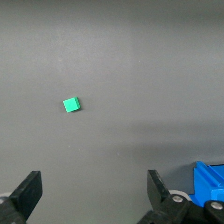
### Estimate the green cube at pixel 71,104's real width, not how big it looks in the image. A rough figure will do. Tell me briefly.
Maybe 41 millimeters.

